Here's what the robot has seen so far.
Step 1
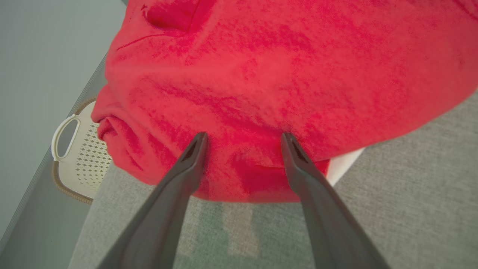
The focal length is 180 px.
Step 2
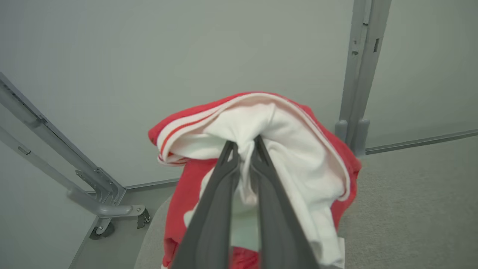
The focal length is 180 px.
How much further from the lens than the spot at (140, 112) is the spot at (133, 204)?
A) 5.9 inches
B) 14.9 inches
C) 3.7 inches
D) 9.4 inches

D

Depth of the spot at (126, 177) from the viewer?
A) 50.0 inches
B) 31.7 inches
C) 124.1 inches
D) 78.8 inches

B

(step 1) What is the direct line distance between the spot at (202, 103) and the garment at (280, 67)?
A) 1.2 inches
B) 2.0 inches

B

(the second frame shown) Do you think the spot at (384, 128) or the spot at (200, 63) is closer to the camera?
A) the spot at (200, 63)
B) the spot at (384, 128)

A

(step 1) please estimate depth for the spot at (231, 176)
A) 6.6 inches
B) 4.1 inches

B

